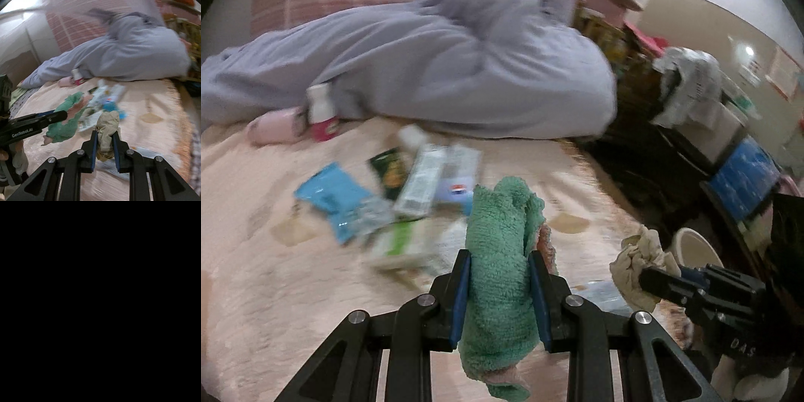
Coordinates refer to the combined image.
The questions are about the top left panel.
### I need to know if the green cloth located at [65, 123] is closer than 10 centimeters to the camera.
no

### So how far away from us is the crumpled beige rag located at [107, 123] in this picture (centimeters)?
11.2 centimeters

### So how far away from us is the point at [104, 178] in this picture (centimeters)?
15.3 centimeters

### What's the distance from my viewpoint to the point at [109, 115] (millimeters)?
121 millimeters

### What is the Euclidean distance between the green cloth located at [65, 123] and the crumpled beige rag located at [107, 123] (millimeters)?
87 millimeters

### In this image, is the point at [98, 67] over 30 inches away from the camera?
no

